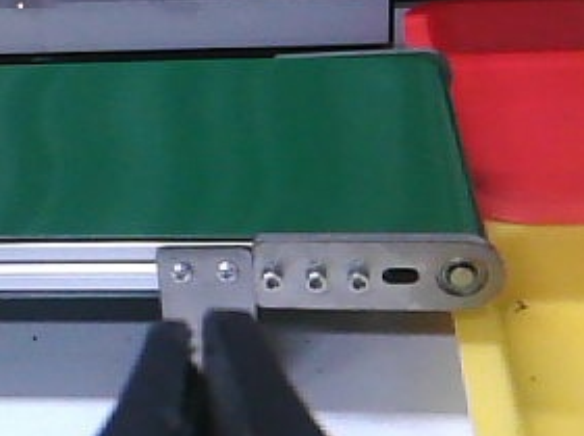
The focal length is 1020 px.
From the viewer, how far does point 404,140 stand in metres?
0.400

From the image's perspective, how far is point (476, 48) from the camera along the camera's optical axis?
2.069 feet

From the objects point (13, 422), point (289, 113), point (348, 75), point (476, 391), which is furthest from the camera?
point (348, 75)

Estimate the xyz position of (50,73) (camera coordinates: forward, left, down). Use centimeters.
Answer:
(46.9, 11.3, -6.7)

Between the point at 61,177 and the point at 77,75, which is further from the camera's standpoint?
the point at 77,75

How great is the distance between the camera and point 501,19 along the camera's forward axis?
621 millimetres

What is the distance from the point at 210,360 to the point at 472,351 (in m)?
0.266

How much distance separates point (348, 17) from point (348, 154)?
26.2 cm

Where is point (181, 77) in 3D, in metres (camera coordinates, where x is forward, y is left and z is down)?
(0.459, 0.050, -0.063)

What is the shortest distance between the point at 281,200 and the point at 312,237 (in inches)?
1.04

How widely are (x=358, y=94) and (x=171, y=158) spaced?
0.296 feet

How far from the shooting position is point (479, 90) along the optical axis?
0.592m

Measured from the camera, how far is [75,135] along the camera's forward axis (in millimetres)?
414

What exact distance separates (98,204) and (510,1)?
341 millimetres

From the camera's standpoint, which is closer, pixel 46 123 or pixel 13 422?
pixel 13 422

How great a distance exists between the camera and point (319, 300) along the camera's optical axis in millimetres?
348

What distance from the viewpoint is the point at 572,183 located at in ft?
1.640

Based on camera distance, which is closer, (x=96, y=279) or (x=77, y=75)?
(x=96, y=279)

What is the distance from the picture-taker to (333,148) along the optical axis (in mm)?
397

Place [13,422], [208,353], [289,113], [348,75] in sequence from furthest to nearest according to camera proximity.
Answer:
[348,75]
[289,113]
[13,422]
[208,353]

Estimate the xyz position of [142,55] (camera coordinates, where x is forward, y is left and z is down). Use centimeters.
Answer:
(65.1, 9.6, -10.5)

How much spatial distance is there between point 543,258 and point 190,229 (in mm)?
150

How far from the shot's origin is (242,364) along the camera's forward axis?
0.329 ft
